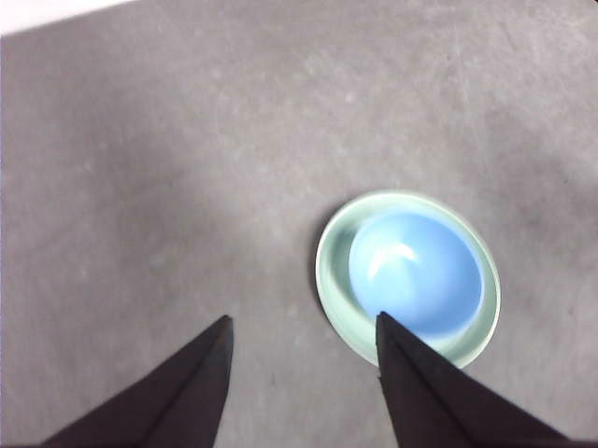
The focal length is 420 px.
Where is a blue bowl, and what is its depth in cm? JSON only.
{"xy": [414, 271], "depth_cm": 47.0}
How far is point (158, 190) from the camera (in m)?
0.468
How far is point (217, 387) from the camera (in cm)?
10.5
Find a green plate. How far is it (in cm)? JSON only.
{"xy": [353, 326], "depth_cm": 43.1}
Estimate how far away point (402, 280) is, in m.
0.466
